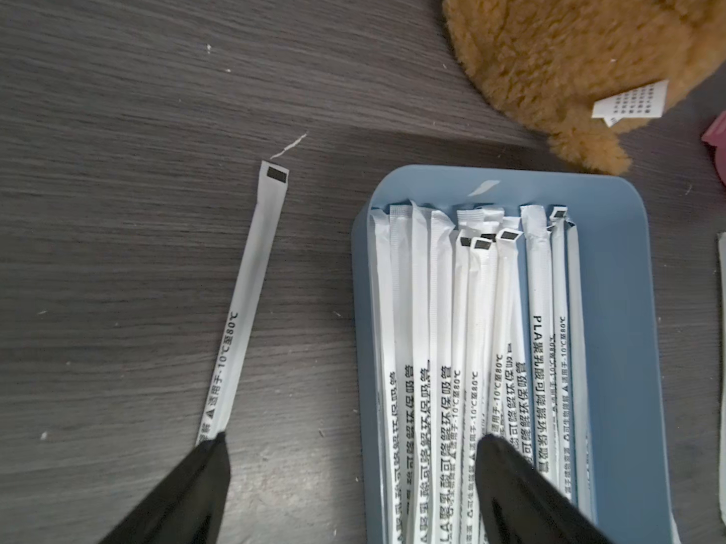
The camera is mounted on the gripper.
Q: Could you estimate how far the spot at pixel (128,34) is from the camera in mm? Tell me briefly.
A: About 148 millimeters.
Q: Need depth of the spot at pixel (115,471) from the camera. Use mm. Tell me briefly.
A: About 138 millimeters.
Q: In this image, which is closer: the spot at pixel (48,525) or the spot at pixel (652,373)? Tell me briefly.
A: The spot at pixel (48,525).
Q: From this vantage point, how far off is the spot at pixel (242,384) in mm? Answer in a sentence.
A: The depth is 160 millimeters.
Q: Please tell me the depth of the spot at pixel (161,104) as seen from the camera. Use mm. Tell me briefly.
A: Maybe 152 millimeters.
